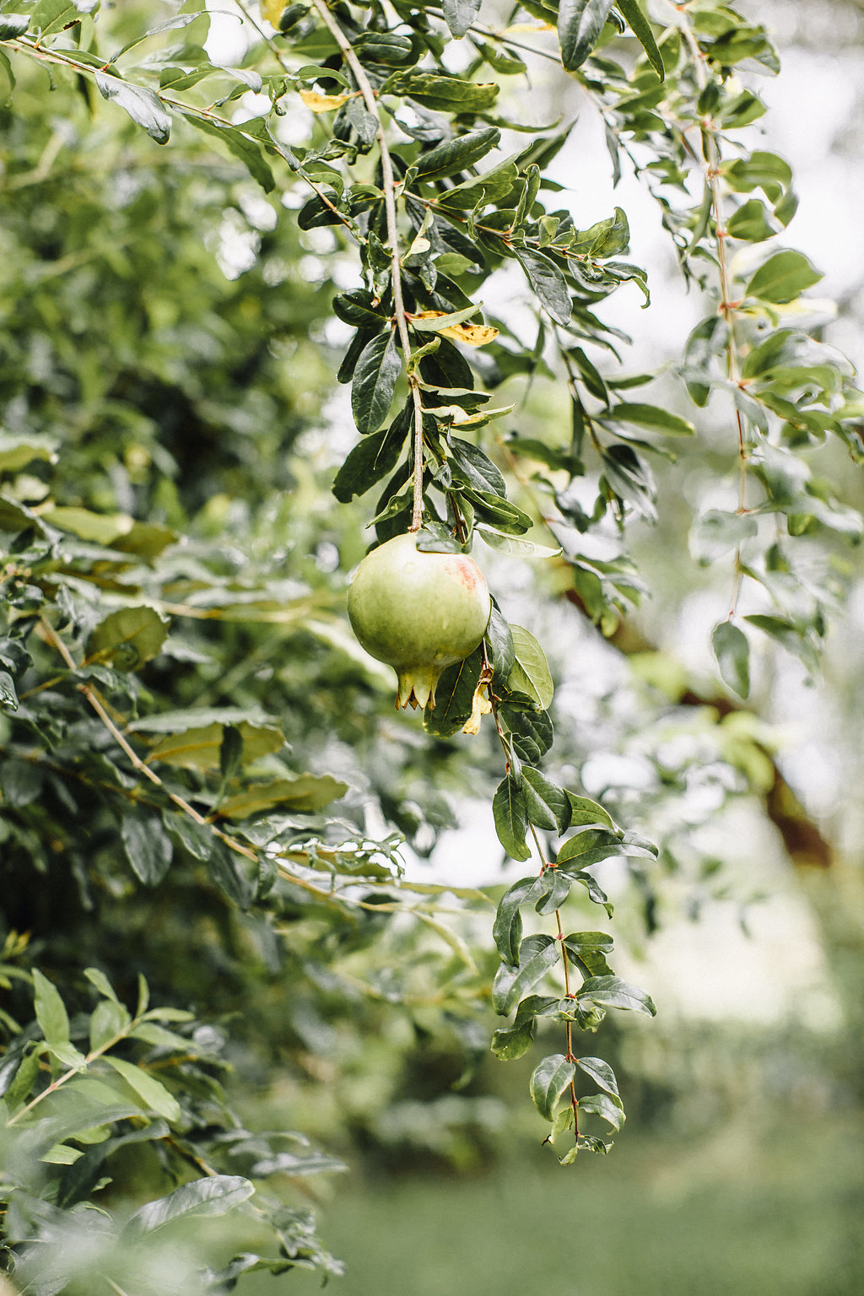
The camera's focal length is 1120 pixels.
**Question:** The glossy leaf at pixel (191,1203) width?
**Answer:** 1.6cm

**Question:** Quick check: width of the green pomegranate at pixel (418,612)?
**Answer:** 6.4cm

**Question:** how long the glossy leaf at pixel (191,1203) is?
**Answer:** 6.5cm

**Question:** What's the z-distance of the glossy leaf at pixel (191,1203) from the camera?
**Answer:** 54.7cm

